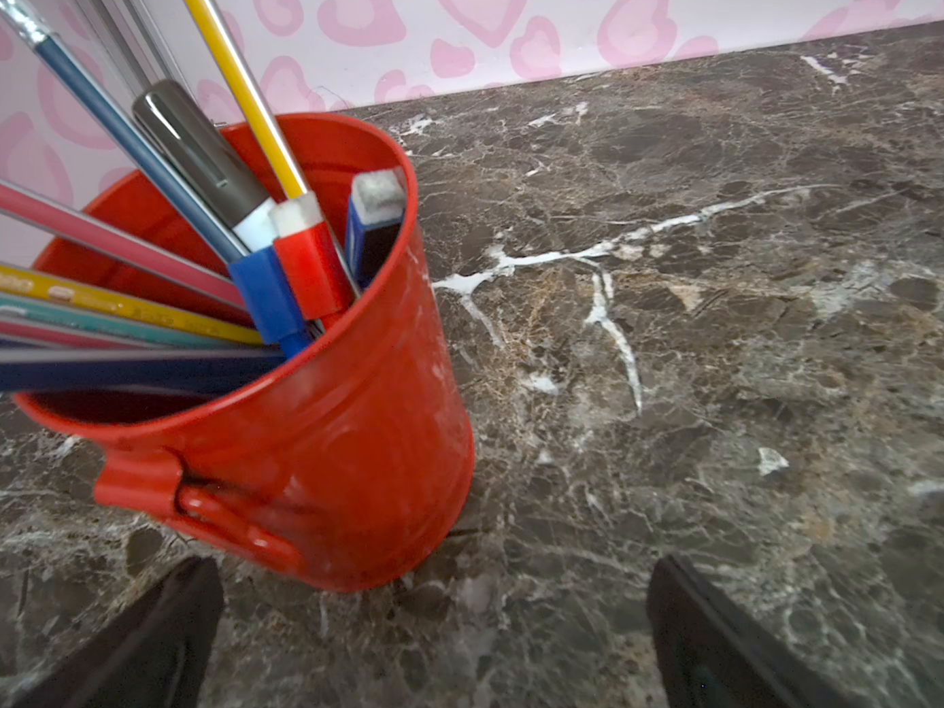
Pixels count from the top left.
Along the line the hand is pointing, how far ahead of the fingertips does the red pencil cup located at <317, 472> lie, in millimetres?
About 11 mm
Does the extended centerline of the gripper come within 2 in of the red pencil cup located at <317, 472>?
Yes
